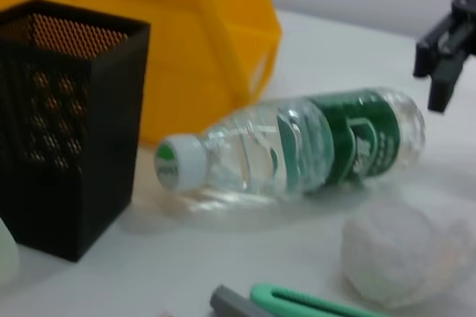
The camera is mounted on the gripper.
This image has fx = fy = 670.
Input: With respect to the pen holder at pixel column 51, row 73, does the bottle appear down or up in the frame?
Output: down
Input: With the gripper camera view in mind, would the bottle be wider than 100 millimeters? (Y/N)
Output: N
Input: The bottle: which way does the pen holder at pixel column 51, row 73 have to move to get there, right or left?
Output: right
